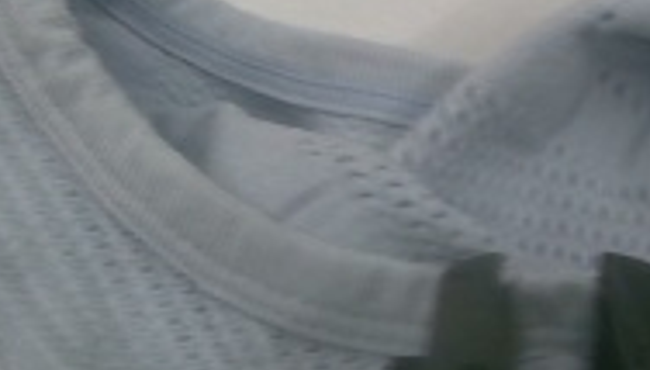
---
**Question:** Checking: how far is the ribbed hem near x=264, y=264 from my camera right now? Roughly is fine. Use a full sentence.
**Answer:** In this image, the depth of the ribbed hem near x=264, y=264 is roughly 0.11 metres.

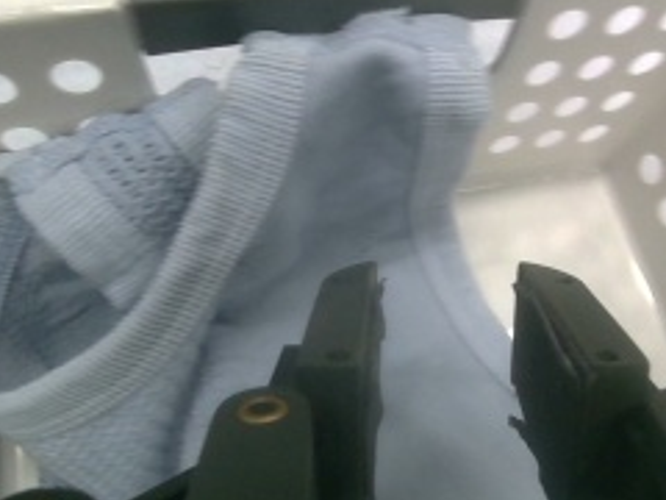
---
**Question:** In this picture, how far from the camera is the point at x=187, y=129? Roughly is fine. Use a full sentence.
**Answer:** From where the picture was taken, the point at x=187, y=129 is about 0.12 metres away.

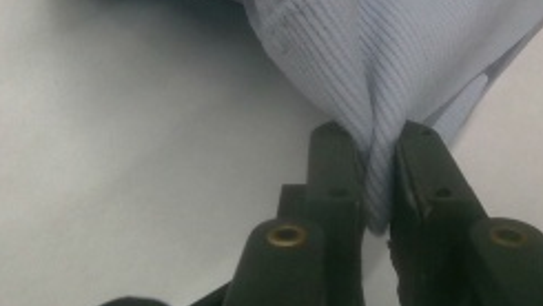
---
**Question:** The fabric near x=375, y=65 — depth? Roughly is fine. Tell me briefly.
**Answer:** The depth of the fabric near x=375, y=65 is 0.11 metres.

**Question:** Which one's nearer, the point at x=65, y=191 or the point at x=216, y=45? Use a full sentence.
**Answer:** Of the point at x=65, y=191 and the point at x=216, y=45, nearest the camera position is the point at x=65, y=191.

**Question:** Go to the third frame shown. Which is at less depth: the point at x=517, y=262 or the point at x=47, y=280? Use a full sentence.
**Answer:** Of the point at x=47, y=280 and the point at x=517, y=262, the one nearer the lens is the point at x=517, y=262.

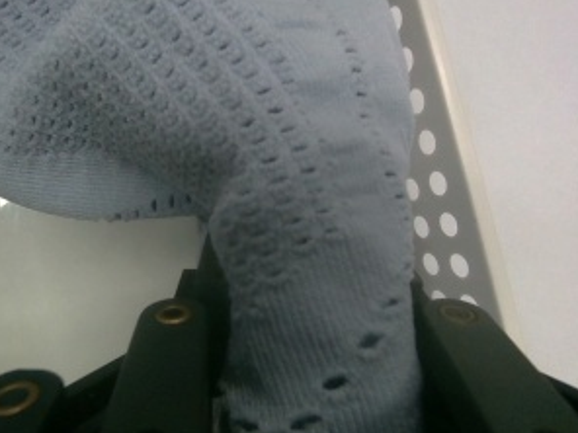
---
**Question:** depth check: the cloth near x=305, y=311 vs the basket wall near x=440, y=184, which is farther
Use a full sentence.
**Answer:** In this photo, of the cloth near x=305, y=311 and the basket wall near x=440, y=184, the more distant one is the basket wall.

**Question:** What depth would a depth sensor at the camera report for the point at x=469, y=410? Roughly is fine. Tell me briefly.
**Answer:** The depth of the point at x=469, y=410 is 0.06 metres.

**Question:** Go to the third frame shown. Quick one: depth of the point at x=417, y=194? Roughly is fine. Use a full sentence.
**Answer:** The z-distance from the camera to the point at x=417, y=194 is 0.08 metres.

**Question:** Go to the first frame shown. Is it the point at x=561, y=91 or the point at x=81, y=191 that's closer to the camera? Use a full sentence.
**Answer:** Looking at the point at x=561, y=91 and the point at x=81, y=191, the camera sits closer to the point at x=81, y=191.

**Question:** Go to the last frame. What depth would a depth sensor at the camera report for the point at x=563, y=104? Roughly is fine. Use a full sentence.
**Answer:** Along the camera's viewing axis, the point at x=563, y=104 is 0.26 metres out.

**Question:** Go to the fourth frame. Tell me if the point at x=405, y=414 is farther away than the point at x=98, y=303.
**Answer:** No

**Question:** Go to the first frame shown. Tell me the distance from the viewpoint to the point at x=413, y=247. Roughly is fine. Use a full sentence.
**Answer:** The image puts the point at x=413, y=247 at a depth of 0.12 metres.

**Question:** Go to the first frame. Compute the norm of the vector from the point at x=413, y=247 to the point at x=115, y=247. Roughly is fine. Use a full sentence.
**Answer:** The estimated distance from the point at x=115, y=247 to the point at x=413, y=247 is 0.04 metres.

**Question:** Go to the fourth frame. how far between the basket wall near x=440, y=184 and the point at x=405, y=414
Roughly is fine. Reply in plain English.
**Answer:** Straight-line distance, the basket wall near x=440, y=184 to the point at x=405, y=414: 0.10 metres.

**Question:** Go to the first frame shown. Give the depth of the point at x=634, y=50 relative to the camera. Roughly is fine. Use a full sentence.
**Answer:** The estimated depth of the point at x=634, y=50 from the camera is 0.14 metres.

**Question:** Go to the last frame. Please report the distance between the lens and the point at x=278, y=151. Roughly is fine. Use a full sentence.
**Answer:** The point at x=278, y=151 appears at a camera distance of 0.07 metres.

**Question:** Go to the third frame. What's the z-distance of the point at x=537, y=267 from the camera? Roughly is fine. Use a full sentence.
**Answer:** The distance from the camera to the point at x=537, y=267 is 0.06 metres.

